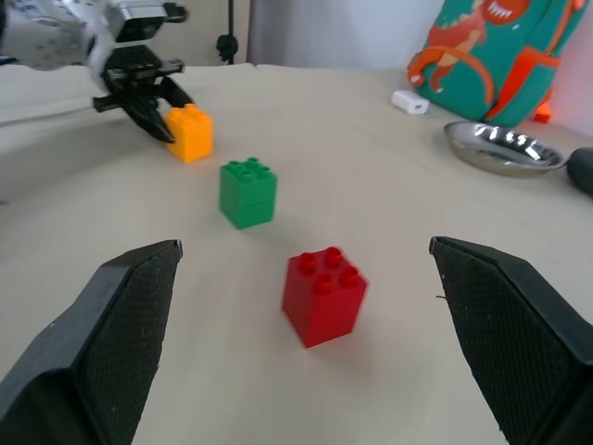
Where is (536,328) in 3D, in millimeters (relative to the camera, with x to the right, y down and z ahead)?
(43, 19, 63)

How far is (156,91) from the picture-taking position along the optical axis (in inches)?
15.25

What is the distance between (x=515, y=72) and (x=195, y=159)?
51.1 cm

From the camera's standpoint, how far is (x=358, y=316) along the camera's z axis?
21.8cm

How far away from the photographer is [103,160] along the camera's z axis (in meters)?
0.334

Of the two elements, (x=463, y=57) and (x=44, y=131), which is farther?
(x=463, y=57)

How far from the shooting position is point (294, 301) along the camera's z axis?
200mm

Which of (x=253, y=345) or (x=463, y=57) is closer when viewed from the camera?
(x=253, y=345)

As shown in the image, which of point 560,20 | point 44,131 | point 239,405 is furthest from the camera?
point 560,20

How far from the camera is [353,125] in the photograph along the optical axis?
0.506 metres

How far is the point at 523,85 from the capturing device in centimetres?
55.3

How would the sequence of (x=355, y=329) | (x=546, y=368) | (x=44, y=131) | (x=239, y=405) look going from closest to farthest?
(x=546, y=368)
(x=239, y=405)
(x=355, y=329)
(x=44, y=131)

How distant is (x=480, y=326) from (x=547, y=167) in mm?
428

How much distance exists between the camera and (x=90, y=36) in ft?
1.108

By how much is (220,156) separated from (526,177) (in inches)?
13.96

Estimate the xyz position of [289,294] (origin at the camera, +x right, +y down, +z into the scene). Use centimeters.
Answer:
(-0.1, 4.0, 20.3)

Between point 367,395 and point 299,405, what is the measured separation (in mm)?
34

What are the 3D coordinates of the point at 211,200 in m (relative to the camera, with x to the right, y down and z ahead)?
(-0.066, -0.019, 0.305)

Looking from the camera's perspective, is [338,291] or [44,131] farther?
[44,131]

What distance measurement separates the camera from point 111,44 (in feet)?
1.107

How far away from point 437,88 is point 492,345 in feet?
2.210

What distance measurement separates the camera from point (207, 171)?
1.123 feet

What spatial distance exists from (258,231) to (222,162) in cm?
11.2
